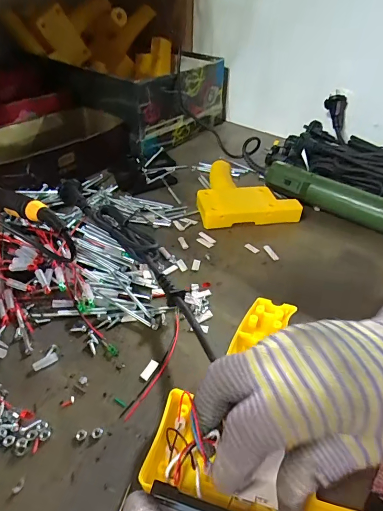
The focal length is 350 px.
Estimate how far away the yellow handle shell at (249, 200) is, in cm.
49.0
